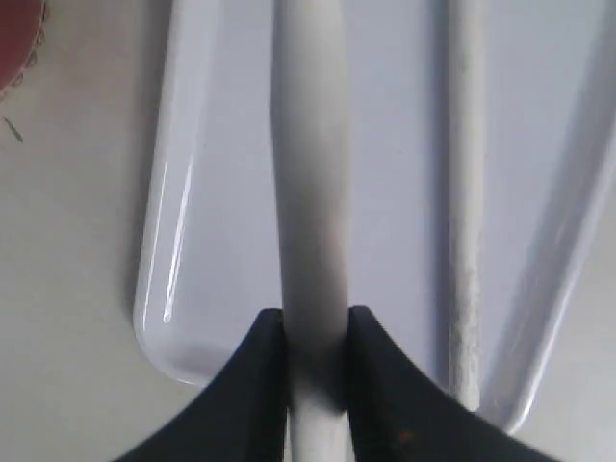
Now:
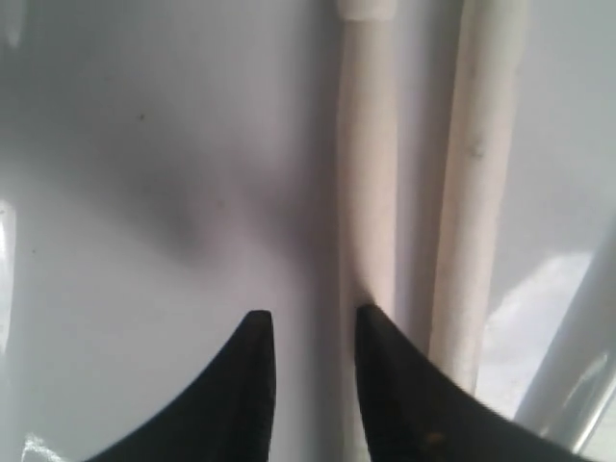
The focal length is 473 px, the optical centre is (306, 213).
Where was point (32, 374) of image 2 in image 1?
[198, 233]
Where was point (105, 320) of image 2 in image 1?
[245, 195]
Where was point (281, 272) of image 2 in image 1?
[354, 163]
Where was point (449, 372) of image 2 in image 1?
[466, 231]
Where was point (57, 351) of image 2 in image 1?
[215, 216]
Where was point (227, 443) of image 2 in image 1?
on the gripper
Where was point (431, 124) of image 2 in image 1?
[448, 64]
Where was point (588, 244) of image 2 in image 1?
[560, 143]
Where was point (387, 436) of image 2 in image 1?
on the gripper
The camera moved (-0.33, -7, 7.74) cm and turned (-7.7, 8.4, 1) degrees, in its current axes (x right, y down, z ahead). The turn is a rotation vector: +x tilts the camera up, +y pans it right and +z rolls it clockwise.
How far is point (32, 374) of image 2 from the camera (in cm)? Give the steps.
In image 1: (198, 233)
Lens distortion: small
Without the rotation = (198, 233) rotated by (7.7, -8.4, -1) degrees = (121, 171)
Parallax in y = 171 - 374 = -203 px
Pixels from centre = 171 - 213 = -42 px
Depth = (focal length * move down - pixels from centre * move ahead) / parallax = (473 * (-7) - (-42) * 7.74) / (-203) = (-3311 - (-325.08)) / (-203) = -2985.92 / (-203) = 14.7 cm
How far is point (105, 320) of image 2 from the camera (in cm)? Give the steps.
In image 1: (245, 195)
Lens distortion: small
Without the rotation = (245, 195) rotated by (7.7, -8.4, -1) degrees = (170, 131)
Parallax in y = 131 - 320 = -189 px
Pixels from centre = 131 - 213 = -82 px
Depth = (focal length * move down - pixels from centre * move ahead) / parallax = (473 * (-7) - (-82) * 7.74) / (-189) = (-3311 - (-634.68)) / (-189) = -2676.32 / (-189) = 14.2 cm
